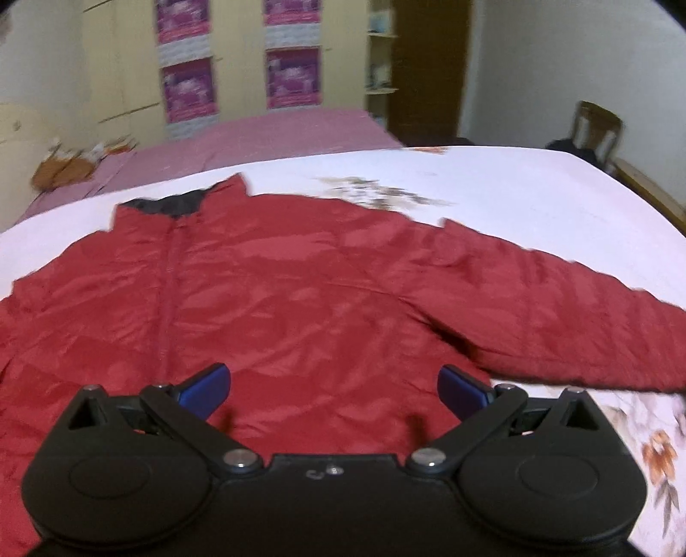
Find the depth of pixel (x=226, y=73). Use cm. Roughly 173.6cm
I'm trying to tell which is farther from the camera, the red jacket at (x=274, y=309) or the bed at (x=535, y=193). The bed
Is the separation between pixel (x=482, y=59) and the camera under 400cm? Yes
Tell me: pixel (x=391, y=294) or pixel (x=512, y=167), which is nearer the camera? Pixel (x=391, y=294)
